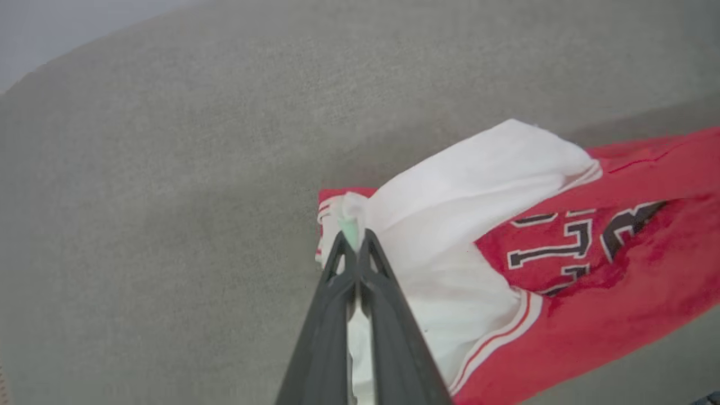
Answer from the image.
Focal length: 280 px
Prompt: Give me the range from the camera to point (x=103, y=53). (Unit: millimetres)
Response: 290 millimeters.

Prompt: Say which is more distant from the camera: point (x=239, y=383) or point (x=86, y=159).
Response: Point (x=86, y=159).

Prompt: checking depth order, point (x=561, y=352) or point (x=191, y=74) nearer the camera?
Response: Point (x=561, y=352).

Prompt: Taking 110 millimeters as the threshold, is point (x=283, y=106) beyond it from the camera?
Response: Yes.

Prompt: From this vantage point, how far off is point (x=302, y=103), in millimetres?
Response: 253 millimeters.

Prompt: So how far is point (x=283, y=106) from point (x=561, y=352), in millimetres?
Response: 302 millimeters.

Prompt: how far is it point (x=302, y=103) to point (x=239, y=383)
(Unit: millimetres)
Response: 236 millimeters.

